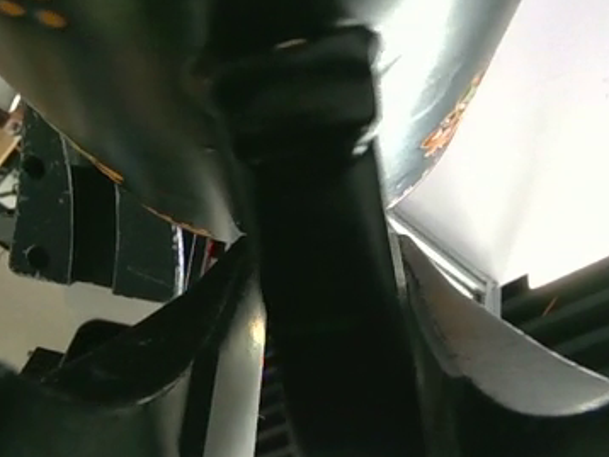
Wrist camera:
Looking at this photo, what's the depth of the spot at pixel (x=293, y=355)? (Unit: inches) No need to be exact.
3 inches.
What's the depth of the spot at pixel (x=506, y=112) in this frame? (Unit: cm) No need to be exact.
75 centimetres.
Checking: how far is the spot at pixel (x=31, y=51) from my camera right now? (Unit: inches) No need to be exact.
3 inches.
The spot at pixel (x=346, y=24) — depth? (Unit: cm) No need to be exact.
6 centimetres.
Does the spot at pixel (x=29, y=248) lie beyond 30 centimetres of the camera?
Nope.
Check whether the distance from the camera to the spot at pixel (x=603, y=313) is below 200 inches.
Yep.
